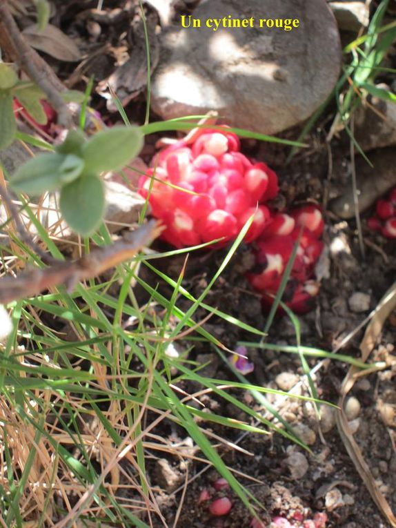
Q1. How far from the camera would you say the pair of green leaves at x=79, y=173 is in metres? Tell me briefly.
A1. About 0.293 meters from the camera.

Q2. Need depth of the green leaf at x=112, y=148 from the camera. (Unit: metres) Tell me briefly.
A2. 0.290 meters.

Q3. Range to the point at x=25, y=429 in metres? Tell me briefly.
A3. Approximately 0.434 meters.

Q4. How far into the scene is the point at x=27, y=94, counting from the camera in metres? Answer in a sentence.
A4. It's roughly 0.343 meters from the lens.

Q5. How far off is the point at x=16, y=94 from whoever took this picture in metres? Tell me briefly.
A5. About 0.340 meters from the camera.

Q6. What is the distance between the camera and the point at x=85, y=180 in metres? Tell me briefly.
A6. Maybe 0.296 meters.

